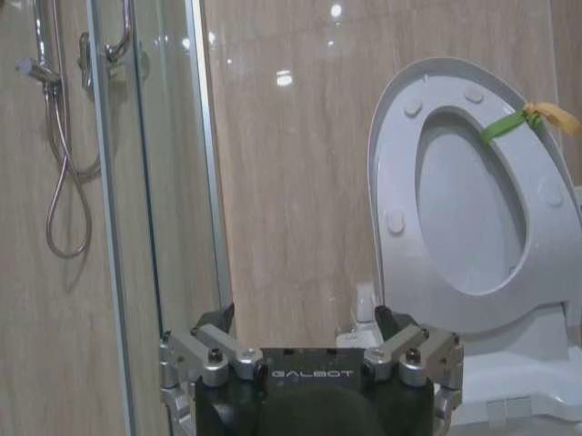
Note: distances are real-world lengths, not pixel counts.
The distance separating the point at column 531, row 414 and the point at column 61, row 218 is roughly 130.0 cm.
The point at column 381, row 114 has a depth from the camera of 66.4 cm.
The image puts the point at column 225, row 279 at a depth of 90.9 cm.
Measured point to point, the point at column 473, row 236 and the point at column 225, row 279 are 67.0 cm apart.
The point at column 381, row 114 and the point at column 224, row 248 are 54.2 cm apart.
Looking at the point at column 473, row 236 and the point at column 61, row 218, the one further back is the point at column 61, row 218.
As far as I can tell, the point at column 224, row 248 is 91.7 cm from the camera.
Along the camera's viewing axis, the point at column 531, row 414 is 51.6 cm out.
